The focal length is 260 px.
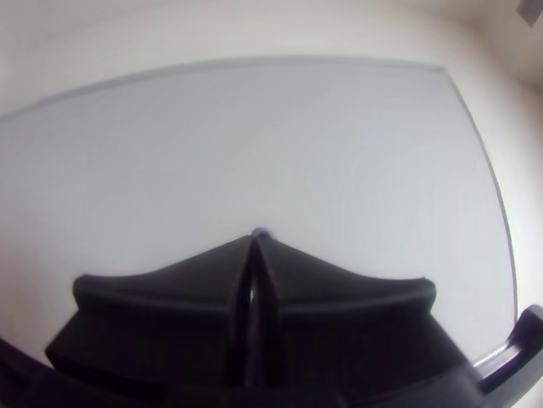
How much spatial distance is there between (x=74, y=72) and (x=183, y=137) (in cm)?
56.1

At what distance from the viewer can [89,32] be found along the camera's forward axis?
671 millimetres

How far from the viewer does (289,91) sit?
622mm

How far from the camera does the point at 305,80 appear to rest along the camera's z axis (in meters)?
0.63

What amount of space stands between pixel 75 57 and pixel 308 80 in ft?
2.80

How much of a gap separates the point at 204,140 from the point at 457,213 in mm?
675

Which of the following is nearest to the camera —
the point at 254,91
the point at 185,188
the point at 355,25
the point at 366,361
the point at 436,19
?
the point at 366,361

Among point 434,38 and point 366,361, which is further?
point 434,38

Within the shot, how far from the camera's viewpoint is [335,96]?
0.63 meters

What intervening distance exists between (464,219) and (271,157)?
21.43 inches

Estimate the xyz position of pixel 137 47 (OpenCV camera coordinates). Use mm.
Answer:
(-435, -500, 646)

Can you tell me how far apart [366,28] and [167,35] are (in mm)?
690

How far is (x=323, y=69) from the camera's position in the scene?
2.135 feet

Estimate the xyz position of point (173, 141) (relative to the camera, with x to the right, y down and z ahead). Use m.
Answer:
(-0.232, -0.144, 0.567)

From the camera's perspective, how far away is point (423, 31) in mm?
744

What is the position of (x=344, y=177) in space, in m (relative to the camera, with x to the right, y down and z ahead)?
(0.164, -0.056, 0.566)

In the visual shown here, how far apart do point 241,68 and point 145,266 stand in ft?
1.83

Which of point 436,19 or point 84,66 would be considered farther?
point 436,19

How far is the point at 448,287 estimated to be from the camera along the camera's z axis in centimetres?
50.6

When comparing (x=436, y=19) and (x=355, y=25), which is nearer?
(x=355, y=25)

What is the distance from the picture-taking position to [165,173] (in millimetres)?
546

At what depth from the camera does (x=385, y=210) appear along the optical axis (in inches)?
21.69

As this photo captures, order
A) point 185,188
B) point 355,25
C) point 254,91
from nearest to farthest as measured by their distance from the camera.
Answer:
point 185,188, point 254,91, point 355,25
